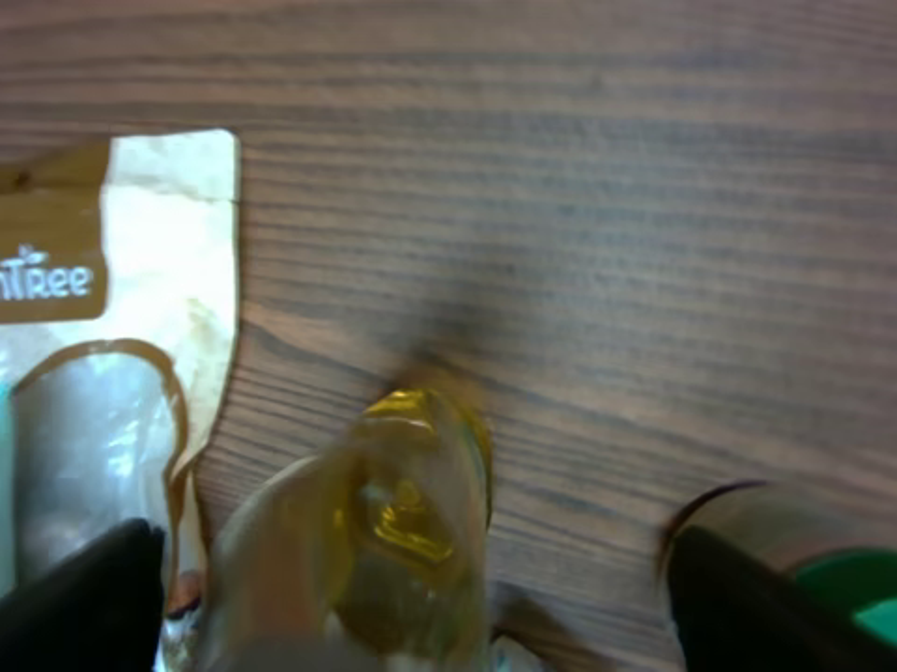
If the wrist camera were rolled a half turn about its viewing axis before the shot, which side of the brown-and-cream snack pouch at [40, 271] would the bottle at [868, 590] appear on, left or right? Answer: Left
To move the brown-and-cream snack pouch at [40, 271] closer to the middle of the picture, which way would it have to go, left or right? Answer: Right
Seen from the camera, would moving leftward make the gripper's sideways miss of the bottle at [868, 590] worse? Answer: Yes
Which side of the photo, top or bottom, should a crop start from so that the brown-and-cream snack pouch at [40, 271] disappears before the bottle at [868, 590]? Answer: Top
